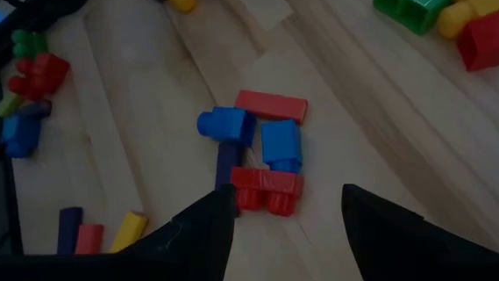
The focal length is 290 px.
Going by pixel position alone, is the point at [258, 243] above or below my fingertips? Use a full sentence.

The point at [258, 243] appears below the fingertips in the picture.

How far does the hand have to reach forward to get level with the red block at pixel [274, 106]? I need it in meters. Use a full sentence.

Ignoring sideways offset, the red block at pixel [274, 106] is ahead of the fingertips along the gripper's axis by 0.196 meters.

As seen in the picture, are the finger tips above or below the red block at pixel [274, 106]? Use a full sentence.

In the picture, the finger tips are below the red block at pixel [274, 106].

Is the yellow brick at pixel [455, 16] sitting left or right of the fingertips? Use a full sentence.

From the hand's current position, the yellow brick at pixel [455, 16] is to the right.

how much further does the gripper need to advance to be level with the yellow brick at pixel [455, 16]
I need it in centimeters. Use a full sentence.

Along the tool axis, the yellow brick at pixel [455, 16] sits beyond the tool tip by 17.4 centimeters.

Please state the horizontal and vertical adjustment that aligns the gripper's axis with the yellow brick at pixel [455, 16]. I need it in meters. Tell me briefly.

It's 0.155 meters to the right and 0.076 meters up.

